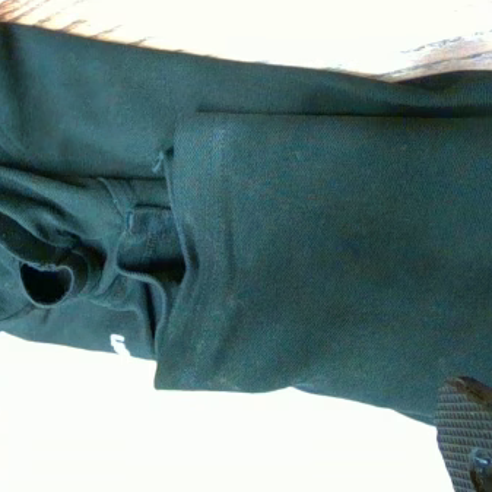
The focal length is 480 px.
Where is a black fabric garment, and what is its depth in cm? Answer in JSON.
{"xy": [340, 235], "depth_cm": 20.3}
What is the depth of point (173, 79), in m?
0.213
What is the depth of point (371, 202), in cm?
19.7
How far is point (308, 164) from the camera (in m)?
0.196
